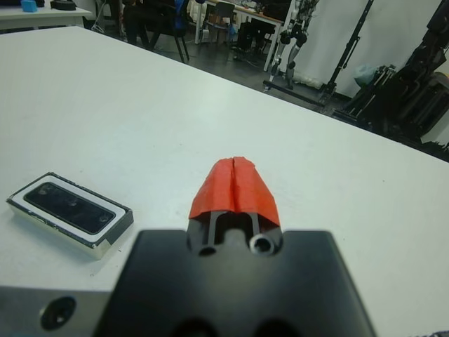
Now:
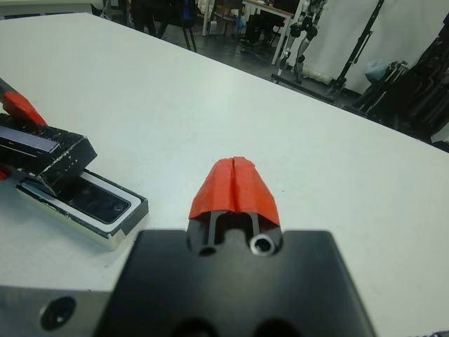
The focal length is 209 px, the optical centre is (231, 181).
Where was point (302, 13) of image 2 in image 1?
[291, 21]
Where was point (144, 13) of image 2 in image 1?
[136, 23]
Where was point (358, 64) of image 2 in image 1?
[347, 69]
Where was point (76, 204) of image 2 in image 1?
[63, 216]
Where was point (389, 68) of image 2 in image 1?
[377, 72]
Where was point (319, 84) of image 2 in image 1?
[310, 89]
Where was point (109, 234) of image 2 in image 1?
[94, 244]
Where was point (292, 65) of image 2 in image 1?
[284, 71]
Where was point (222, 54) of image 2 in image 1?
[215, 62]
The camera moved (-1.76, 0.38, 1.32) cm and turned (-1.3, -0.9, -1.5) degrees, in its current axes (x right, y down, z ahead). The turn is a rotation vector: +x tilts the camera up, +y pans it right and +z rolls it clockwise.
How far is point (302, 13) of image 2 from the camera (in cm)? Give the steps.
In image 1: (291, 21)
Lens distortion: small
Corrected for the turn = (291, 21) rotated by (1.3, 0.9, 1.5) degrees = (300, 14)
Parallax in x = 300 - 302 = -2 px, too small to triangulate
Depth by eye ~ 250.5 cm
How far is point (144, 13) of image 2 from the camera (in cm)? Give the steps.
In image 1: (136, 23)
Lens distortion: small
Corrected for the turn = (136, 23) rotated by (1.3, 0.9, 1.5) degrees = (143, 14)
Parallax in x = 143 - 144 = -1 px, too small to triangulate
Depth by eye ~ 241.1 cm
